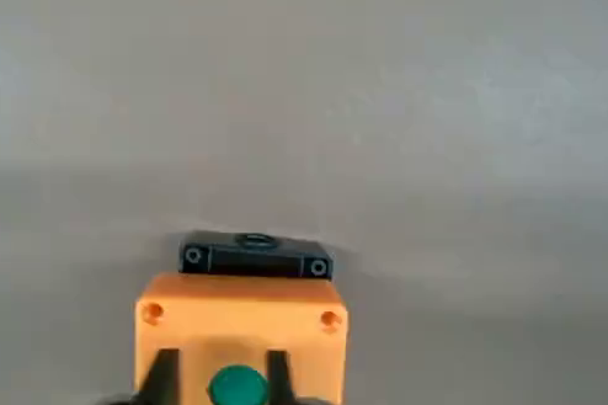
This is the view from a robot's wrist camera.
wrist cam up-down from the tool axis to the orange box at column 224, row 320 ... Up by 0.5 inches.
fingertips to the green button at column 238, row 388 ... 0.7 inches.
